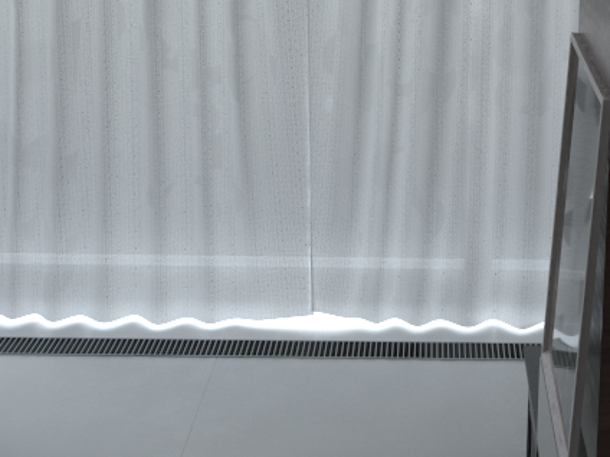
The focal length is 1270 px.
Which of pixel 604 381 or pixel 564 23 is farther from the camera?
pixel 564 23

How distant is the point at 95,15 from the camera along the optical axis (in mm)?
3795

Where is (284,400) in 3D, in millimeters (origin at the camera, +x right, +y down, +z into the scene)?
(-51, 460, 3651)

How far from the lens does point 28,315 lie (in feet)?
13.8

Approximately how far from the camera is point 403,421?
3.52 m

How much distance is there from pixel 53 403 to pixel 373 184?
3.54ft

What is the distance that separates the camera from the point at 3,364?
12.8 feet

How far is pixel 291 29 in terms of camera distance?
12.3 feet

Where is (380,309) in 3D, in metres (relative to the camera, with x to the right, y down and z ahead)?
(0.23, 0.25, 4.02)

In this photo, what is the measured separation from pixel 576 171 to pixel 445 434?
1.26m

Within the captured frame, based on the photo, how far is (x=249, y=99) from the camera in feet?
12.5

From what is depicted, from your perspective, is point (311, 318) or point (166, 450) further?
point (311, 318)

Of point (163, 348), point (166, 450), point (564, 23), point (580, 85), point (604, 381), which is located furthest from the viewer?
point (163, 348)

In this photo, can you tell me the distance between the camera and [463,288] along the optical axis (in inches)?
156

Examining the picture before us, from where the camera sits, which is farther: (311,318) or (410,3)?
(311,318)

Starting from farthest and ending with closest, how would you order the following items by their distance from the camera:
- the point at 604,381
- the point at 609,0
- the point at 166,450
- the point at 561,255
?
the point at 166,450, the point at 561,255, the point at 604,381, the point at 609,0

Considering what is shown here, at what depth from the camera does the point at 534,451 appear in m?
2.91

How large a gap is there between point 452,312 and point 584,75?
5.88ft

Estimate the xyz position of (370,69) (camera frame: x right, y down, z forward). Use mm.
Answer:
(189, -463, 3740)

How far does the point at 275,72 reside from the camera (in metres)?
3.80

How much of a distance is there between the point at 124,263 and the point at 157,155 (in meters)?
0.38

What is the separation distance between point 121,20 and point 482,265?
131cm

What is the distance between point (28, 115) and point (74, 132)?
15 cm
